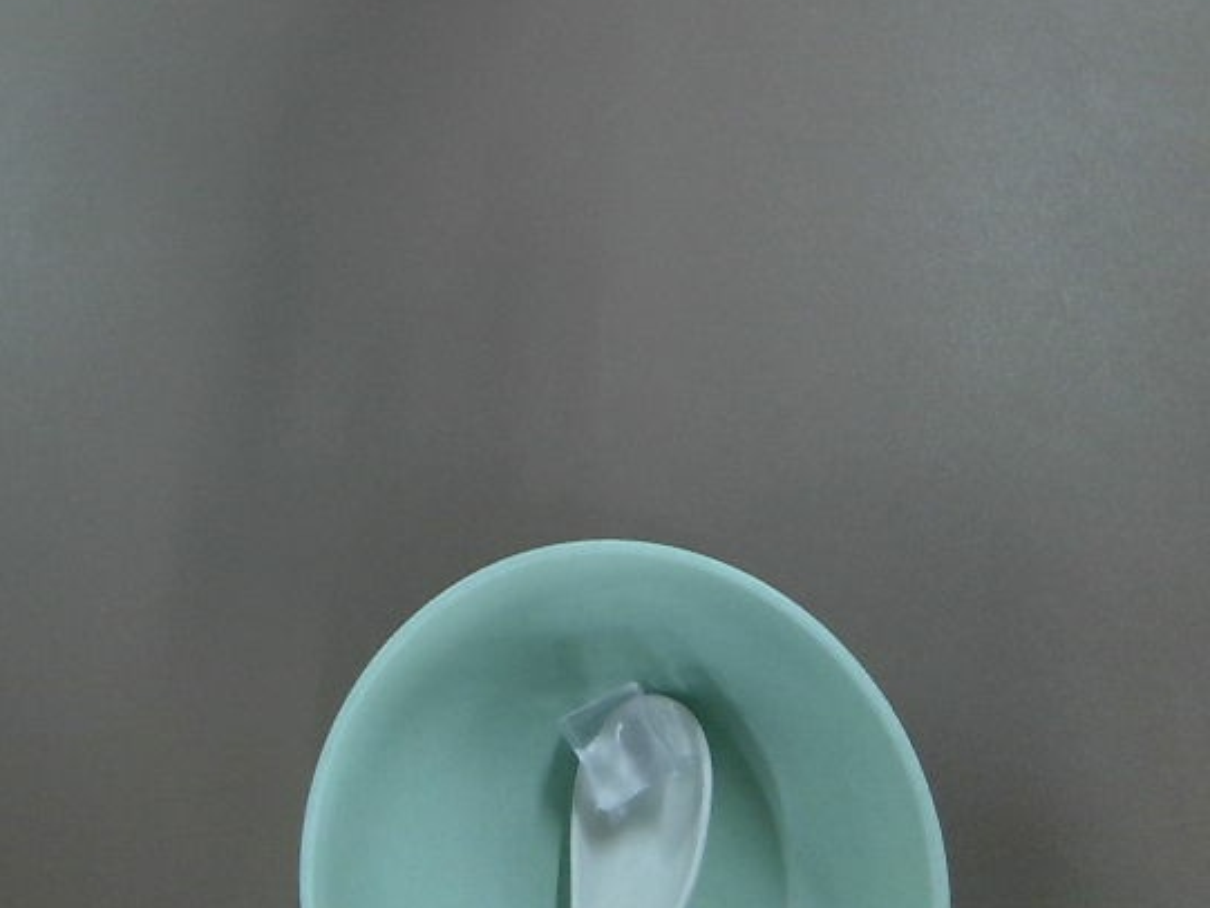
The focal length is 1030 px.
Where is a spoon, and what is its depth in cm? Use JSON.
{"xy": [645, 768], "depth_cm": 25.9}
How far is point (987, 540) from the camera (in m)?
0.27
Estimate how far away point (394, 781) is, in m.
0.24
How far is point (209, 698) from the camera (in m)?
0.30
